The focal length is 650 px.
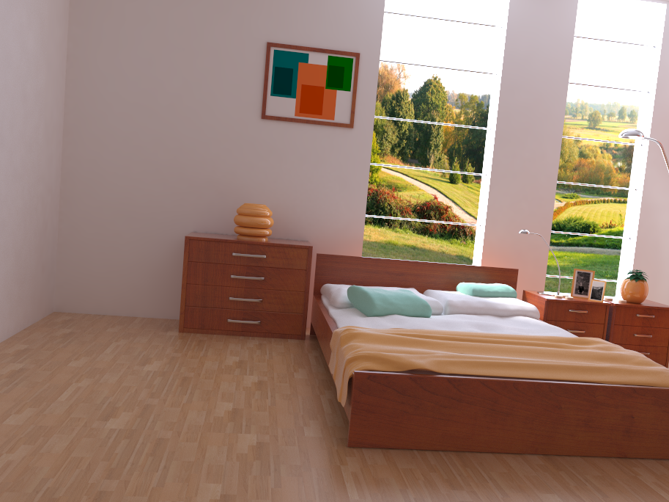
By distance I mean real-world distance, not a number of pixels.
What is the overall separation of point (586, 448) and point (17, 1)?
3.50m

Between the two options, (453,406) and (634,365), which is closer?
(453,406)

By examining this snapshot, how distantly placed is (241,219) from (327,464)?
2.24m

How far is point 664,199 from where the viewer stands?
4892 millimetres

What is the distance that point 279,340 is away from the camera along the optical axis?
4.20 m

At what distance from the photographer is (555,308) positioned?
414cm

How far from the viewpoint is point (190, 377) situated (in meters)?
3.21

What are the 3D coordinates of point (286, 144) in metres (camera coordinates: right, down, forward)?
(-0.33, -0.74, 4.54)

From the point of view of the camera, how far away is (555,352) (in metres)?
2.92

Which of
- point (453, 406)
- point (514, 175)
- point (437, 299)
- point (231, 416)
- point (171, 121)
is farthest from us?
point (514, 175)

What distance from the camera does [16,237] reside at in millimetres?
3674

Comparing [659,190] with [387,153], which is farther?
[387,153]

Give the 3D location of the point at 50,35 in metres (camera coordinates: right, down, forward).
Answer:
(-1.73, -1.31, 3.98)

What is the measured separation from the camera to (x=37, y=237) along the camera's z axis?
4013 millimetres

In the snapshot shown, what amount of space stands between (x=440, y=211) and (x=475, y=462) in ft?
15.1

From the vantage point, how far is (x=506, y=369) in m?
2.62

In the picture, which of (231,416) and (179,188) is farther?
(179,188)

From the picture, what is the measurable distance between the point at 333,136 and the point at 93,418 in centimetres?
266

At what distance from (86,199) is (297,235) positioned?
1.44 m

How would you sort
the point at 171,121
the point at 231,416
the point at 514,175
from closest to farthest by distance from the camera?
the point at 231,416 → the point at 171,121 → the point at 514,175

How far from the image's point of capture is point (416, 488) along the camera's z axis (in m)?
2.17

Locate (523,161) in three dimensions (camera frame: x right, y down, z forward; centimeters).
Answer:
(138, -66, 474)

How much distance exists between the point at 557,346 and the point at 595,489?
0.89 metres
